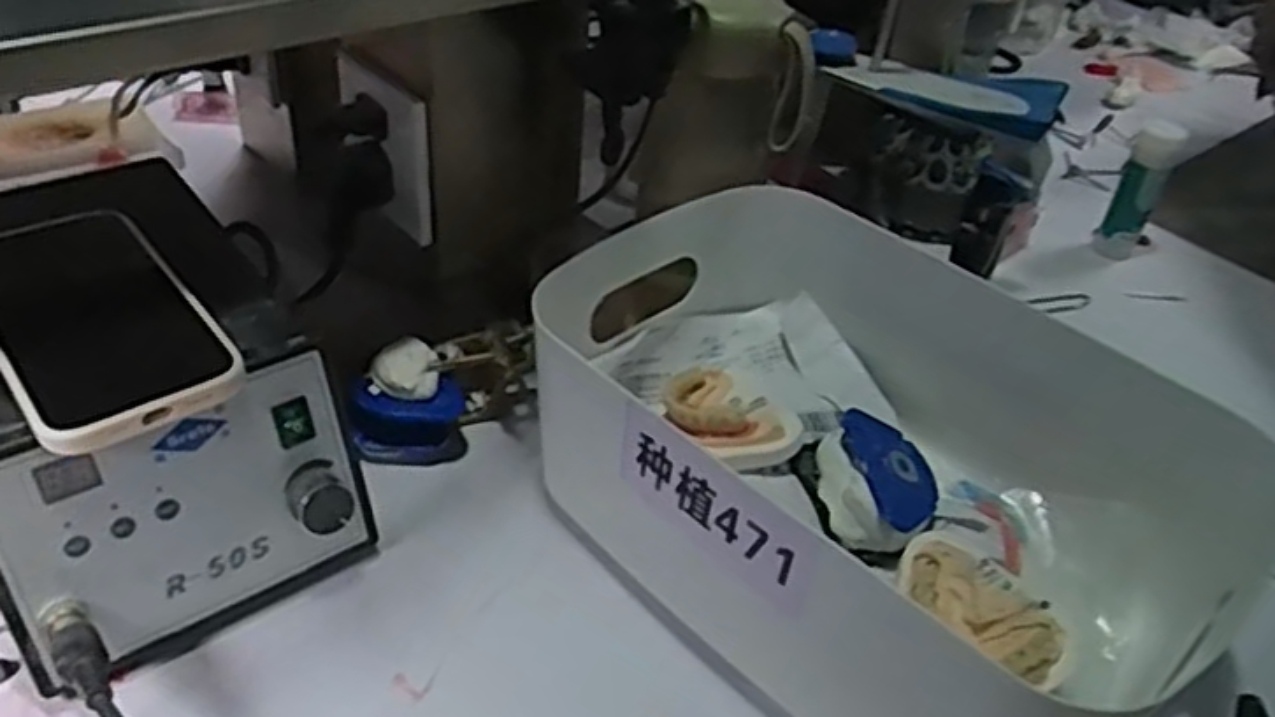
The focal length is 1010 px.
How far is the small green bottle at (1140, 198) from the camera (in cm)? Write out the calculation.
Opposite edges: (1167, 120), (1103, 256)
True size ≈ 10.7 cm
Size in pixels = √((1167 - 1103)² + (256 - 120)²) = 150 px
Distance from the camera = focal length × true size / size in pixels = 1010 × 10.7 / 150 = 72.0 cm
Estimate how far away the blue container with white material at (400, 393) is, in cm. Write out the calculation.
Opposite edges: (407, 336), (407, 465)
True size ≈ 6.7 cm
Size in pixels = 465 - 336 = 129 px
Distance from the camera = focal length × true size / size in pixels = 1010 × 6.7 / 129 = 52.5 cm
